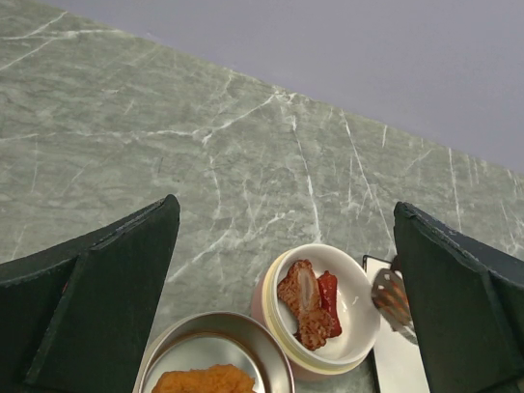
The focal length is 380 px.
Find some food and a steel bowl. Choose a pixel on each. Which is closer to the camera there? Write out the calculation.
Food: at (218, 378), depth ≈ 27.2 cm
Steel bowl: at (203, 340), depth ≈ 30.7 cm
Comparison: 27.2 < 30.7
Closer to the camera: food
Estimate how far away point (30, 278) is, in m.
0.07
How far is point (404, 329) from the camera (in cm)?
32.8
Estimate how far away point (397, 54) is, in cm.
57.7
